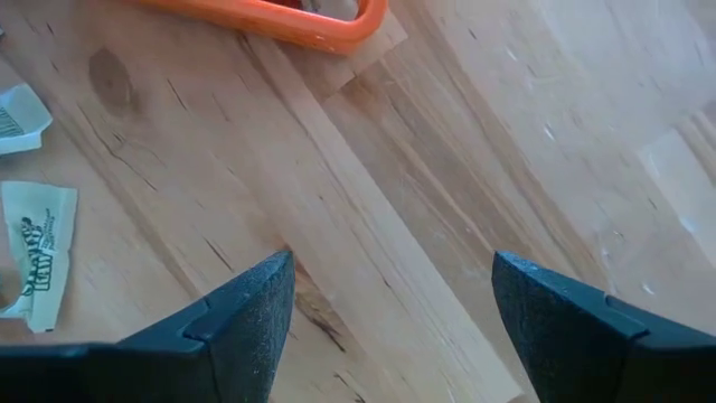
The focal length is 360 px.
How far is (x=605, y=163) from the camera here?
5.52 inches

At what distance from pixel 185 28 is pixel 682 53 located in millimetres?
196

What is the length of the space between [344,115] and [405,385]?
0.376 ft

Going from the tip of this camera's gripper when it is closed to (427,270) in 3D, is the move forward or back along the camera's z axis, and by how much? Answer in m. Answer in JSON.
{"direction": "forward", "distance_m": 0.039}

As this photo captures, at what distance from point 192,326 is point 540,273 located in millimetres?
78

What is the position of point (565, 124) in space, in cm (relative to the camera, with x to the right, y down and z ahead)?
(7.8, -3.0, 14.1)

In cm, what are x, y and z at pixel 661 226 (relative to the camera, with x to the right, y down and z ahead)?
(11.6, 1.0, 14.0)

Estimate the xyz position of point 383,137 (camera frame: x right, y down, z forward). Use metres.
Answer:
(0.008, -0.026, 0.146)

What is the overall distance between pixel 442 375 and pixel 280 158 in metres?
0.112

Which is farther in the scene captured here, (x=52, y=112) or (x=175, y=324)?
(x=52, y=112)

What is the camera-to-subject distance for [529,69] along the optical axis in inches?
5.53

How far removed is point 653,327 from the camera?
0.063 metres

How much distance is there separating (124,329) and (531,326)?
6.53 inches

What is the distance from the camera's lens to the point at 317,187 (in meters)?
0.149

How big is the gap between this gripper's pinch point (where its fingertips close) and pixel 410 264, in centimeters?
4.1

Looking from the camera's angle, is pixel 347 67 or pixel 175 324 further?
pixel 347 67

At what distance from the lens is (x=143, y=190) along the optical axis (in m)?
0.155

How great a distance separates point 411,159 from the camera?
0.146m

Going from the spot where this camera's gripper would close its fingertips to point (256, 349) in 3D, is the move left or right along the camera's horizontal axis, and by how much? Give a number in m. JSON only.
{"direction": "left", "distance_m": 0.034}

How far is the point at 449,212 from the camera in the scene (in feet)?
0.479

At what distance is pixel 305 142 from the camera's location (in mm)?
149

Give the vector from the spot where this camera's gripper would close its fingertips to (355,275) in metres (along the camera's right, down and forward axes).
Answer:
(-0.014, 0.012, 0.041)

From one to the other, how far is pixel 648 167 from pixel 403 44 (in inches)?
4.19

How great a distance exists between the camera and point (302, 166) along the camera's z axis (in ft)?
0.490
